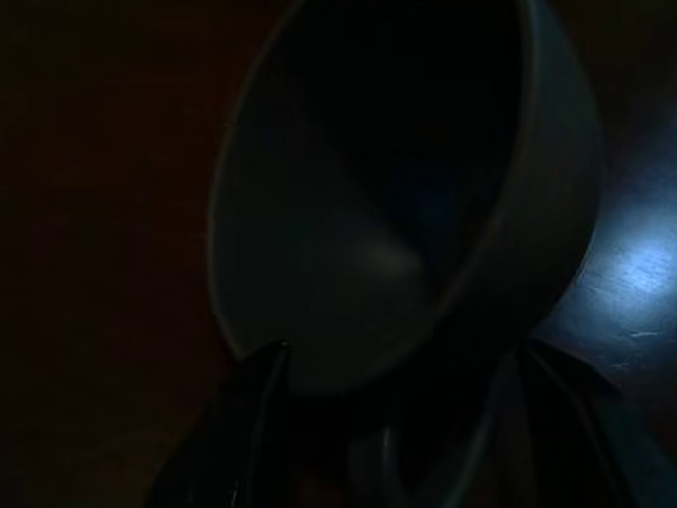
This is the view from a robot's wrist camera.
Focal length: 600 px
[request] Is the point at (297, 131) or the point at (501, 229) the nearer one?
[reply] the point at (501, 229)
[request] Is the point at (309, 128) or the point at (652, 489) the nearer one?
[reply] the point at (652, 489)
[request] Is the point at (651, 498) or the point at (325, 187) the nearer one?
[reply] the point at (651, 498)
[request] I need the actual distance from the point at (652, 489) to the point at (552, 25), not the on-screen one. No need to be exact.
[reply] 0.07 m
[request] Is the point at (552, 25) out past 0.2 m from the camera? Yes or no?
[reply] no
